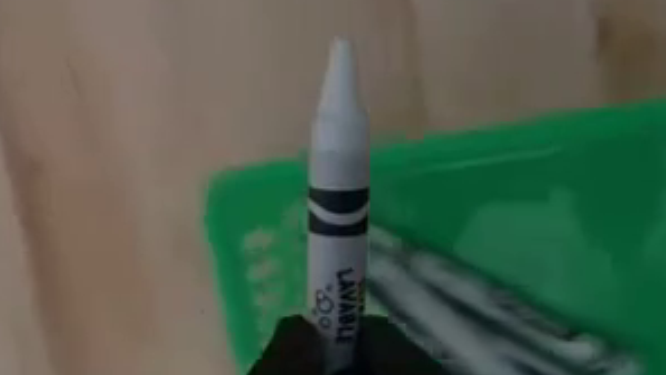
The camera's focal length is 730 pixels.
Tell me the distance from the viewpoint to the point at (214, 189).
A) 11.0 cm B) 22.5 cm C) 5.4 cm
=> B
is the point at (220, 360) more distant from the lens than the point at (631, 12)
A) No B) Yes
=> B
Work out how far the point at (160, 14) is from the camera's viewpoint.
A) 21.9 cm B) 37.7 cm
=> A
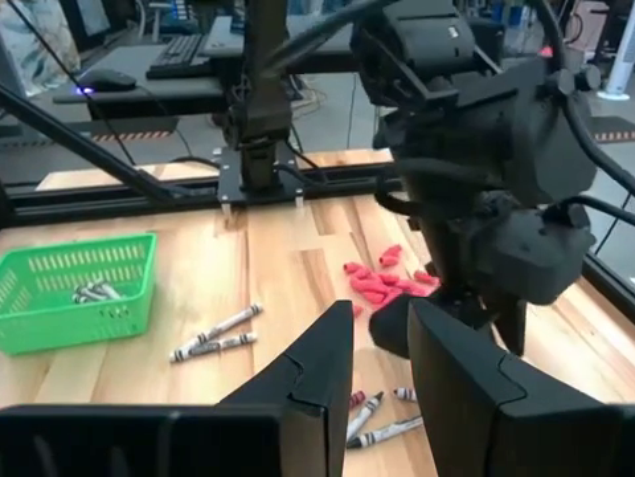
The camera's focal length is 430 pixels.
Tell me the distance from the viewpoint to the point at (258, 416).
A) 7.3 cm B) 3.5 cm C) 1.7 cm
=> B
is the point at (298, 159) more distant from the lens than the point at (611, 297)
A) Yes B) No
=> A
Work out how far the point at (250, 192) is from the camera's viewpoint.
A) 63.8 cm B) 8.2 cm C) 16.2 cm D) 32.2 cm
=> A
